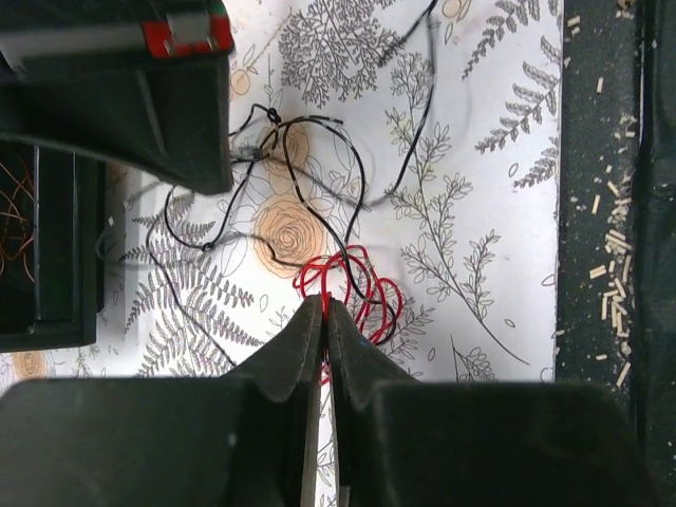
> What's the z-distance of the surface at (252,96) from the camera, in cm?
The depth is 20.0 cm.
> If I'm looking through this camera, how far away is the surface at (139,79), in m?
Roughly 0.123 m.
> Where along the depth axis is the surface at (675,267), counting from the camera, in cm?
13.9 cm or so.
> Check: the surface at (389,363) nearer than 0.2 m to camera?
Yes
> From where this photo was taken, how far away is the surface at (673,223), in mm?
The camera is 138 mm from the surface at (673,223).
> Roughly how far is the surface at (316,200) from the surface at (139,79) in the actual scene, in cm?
I'd say 8.8 cm.
